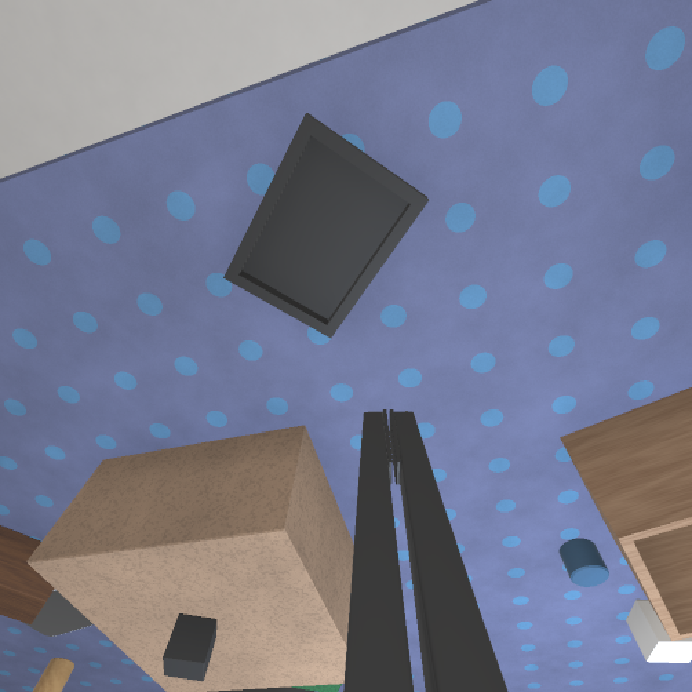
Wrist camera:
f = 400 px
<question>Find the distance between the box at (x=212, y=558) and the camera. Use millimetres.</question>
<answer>245 mm</answer>
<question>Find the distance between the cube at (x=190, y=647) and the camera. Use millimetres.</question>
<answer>265 mm</answer>
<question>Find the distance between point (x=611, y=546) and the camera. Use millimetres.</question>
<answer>357 mm</answer>
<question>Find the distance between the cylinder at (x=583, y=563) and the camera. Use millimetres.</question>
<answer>335 mm</answer>
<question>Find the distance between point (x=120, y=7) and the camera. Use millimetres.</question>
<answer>839 mm</answer>
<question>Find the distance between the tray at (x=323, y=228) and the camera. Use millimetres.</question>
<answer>223 mm</answer>
